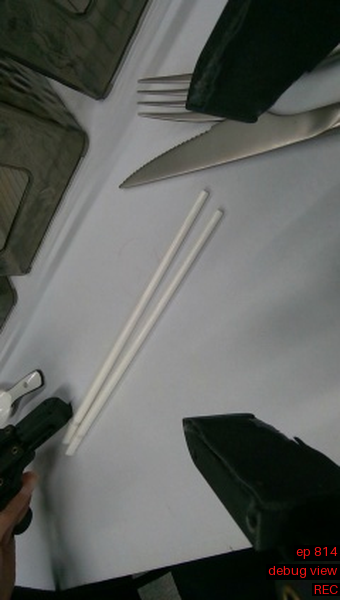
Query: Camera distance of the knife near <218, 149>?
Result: 0.158 meters or so.
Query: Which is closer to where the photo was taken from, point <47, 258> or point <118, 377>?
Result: Point <118, 377> is closest.
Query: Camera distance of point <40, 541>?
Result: Somewhere near 0.356 meters.
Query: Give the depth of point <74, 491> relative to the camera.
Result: Approximately 0.294 meters.
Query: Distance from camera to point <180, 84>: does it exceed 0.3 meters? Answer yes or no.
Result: no
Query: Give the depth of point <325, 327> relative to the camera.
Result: Roughly 0.140 meters.
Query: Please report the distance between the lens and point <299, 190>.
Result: 0.138 meters from the camera.
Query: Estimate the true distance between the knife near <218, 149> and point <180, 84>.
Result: They're about 0.045 meters apart.
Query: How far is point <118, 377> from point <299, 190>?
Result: Estimated: 0.172 meters.
